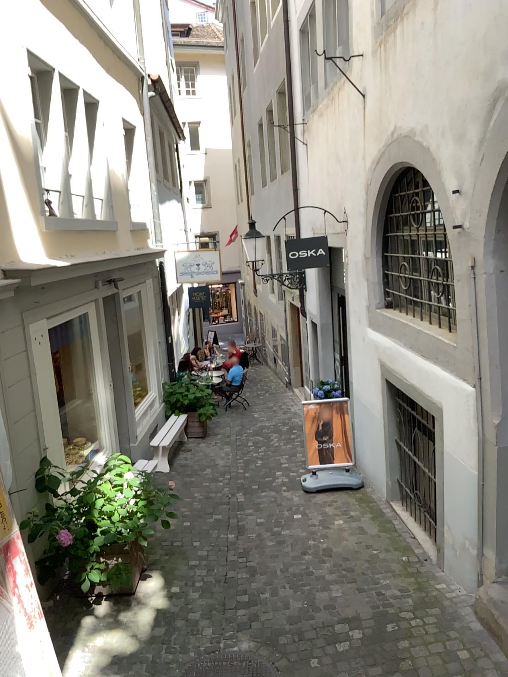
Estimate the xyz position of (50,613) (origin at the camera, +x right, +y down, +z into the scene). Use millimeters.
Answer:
(-1672, 2263, 4629)

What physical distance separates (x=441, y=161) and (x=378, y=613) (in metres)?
3.44

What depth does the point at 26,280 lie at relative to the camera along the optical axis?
4.81 m

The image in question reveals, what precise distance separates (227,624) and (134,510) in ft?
3.96

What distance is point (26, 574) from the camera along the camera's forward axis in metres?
2.70

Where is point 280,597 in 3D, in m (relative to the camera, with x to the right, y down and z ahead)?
(0.21, 2.19, 4.75)

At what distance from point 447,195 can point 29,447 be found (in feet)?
12.8

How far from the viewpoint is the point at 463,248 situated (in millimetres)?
3979

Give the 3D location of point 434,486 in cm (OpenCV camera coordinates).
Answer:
(154, 129, 489)

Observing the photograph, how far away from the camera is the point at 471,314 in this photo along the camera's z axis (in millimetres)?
4090

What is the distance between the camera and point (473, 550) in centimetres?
438

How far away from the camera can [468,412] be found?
4262 mm

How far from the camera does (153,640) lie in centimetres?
433

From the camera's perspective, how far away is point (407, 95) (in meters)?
4.61

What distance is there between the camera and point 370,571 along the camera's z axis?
498 centimetres

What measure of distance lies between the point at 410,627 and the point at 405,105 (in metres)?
4.07
